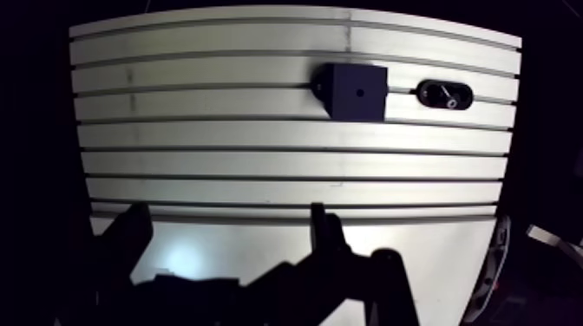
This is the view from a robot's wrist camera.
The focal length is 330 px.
will need to grip the dark cube-shaped block, how wide is it
Report lengths in centimetres. No need to be exact.
=> Close to 8 cm.
Depth estimate for the dark cube-shaped block, please. Report lengths in centimetres. No need to be exact.
=> Its depth is about 42 cm.
